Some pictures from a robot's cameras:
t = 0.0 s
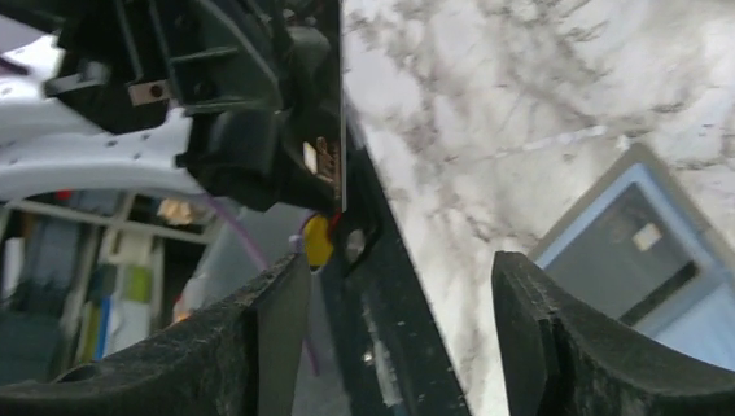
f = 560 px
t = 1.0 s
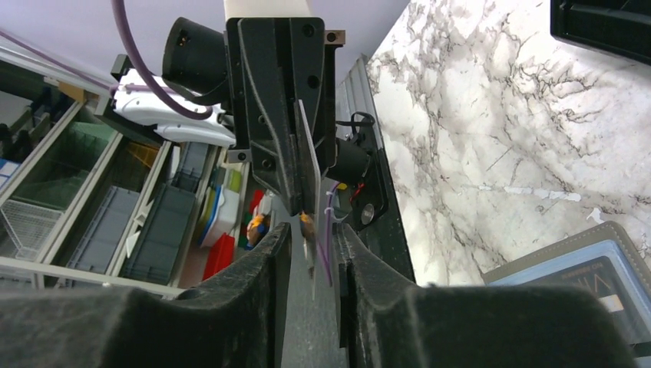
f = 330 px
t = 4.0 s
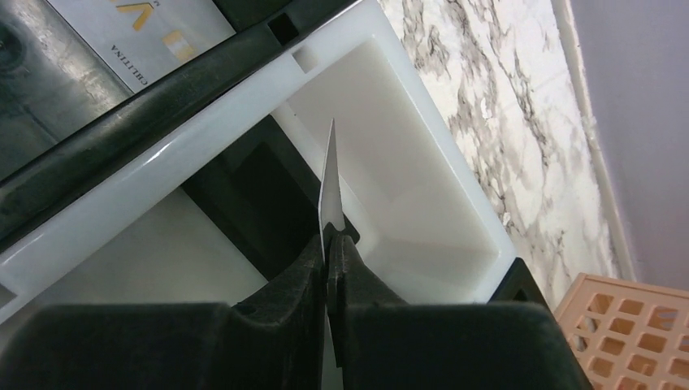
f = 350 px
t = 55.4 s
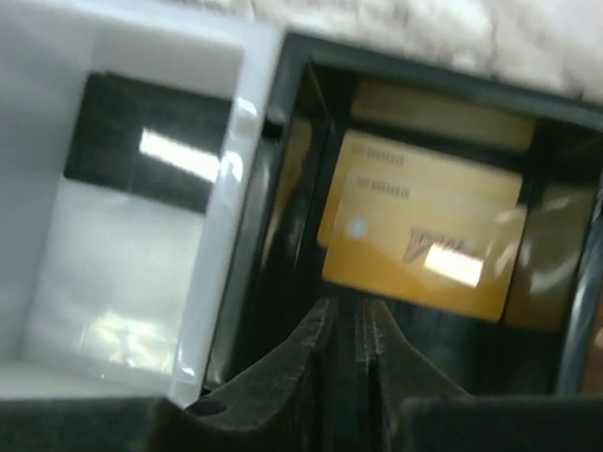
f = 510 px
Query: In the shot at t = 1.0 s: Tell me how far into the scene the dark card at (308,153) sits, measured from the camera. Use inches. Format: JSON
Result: {"estimate_in": 6.8}
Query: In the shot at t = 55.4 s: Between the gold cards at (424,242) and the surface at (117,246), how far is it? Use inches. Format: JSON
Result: {"estimate_in": 5.7}
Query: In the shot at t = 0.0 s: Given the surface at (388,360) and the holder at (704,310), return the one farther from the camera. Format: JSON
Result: {"estimate": "surface at (388,360)"}
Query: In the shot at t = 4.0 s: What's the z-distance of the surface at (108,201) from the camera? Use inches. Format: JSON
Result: {"estimate_in": 3.0}
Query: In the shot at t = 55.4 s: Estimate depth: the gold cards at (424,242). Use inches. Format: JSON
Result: {"estimate_in": 9.1}
